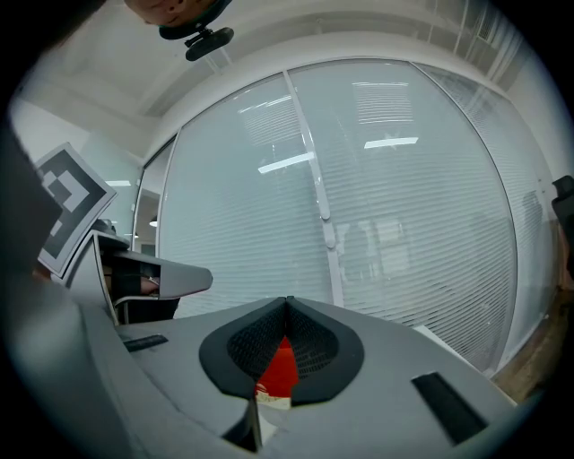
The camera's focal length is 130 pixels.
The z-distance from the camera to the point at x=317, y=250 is 44.4cm.
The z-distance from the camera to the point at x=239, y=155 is 61.0cm.
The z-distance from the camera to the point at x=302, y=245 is 46.1cm.
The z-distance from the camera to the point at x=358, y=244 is 40.8cm.
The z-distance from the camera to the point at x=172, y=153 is 86.3cm.
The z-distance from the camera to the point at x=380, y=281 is 37.1cm.
